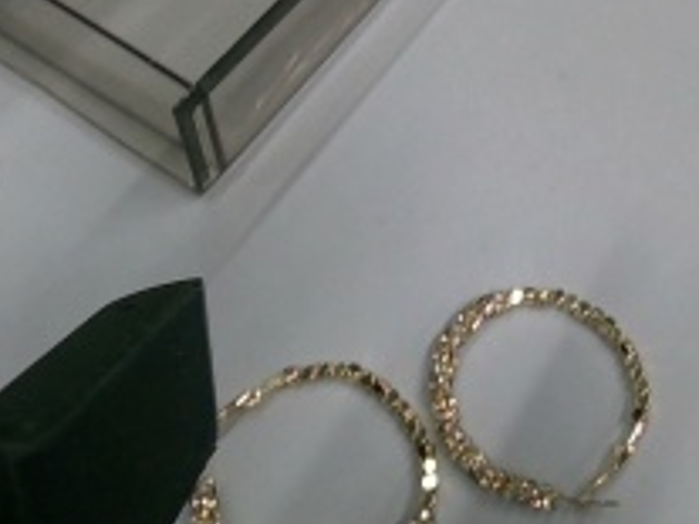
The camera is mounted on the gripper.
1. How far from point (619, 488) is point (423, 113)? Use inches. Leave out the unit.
3.7
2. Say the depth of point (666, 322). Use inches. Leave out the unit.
5.9
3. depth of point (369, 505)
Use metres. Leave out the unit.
0.138
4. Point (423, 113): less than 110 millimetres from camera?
No
